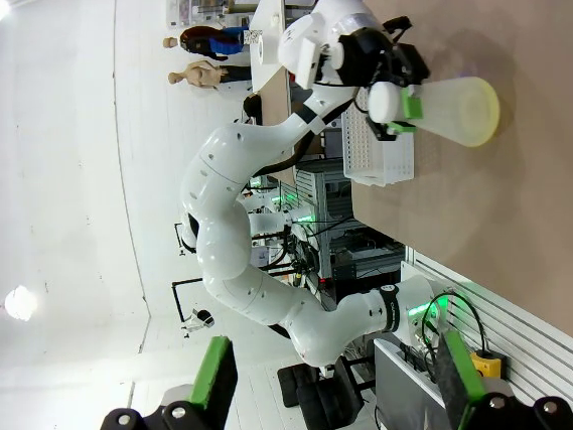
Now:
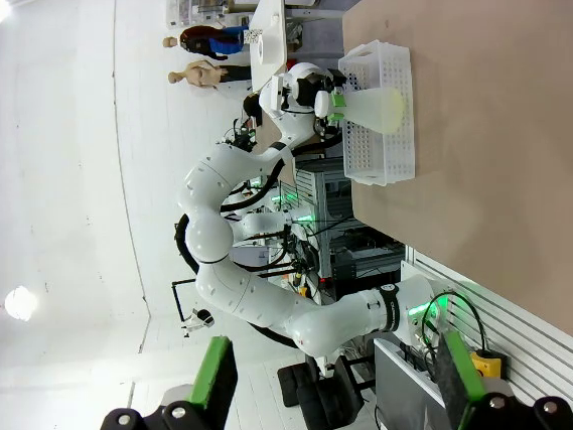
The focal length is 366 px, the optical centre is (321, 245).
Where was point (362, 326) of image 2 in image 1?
[362, 328]
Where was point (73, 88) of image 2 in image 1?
[73, 88]
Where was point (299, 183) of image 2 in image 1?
[299, 184]
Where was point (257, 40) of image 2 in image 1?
[257, 41]
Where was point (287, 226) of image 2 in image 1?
[287, 226]
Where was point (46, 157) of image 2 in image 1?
[46, 157]
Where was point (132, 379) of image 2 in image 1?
[132, 379]
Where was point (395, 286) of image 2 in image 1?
[395, 286]
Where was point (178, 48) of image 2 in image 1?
[178, 49]
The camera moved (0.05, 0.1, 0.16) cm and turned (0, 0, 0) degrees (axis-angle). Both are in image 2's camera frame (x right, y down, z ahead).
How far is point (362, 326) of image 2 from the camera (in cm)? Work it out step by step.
Match in image 1: (362, 328)
Lens distortion: small
With the camera's turn undone = (362, 328) rotated by (0, 0, 0) degrees = (362, 328)
Shift in y = 328 - 326 = 2 px, too small to triangulate
Estimated depth ≈ 87.6 cm
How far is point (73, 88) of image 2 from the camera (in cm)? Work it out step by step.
Match in image 1: (73, 88)
Lens distortion: too large to triangulate
Estimated depth ≈ 295.1 cm
